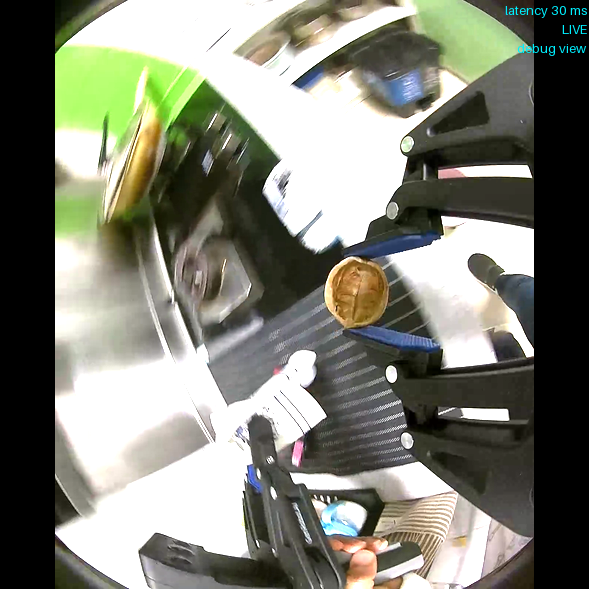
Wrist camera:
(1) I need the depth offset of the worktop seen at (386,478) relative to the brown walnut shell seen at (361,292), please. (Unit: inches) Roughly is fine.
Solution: 5in more distance.
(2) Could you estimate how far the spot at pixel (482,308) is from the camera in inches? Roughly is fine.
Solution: It's 8in away.
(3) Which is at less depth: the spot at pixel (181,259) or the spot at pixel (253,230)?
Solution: Should be the spot at pixel (253,230).
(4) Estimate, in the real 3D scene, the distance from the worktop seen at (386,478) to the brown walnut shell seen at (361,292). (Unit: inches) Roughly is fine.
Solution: Estimated: 14in.
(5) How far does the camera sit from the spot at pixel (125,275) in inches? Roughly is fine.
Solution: Depth: 18in.
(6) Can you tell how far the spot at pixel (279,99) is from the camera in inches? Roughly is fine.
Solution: The depth is 11in.
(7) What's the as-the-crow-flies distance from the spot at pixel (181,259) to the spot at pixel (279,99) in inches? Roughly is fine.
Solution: Straight line: 14in.
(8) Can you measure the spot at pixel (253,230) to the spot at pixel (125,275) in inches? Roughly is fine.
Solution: That's roughly 15in.
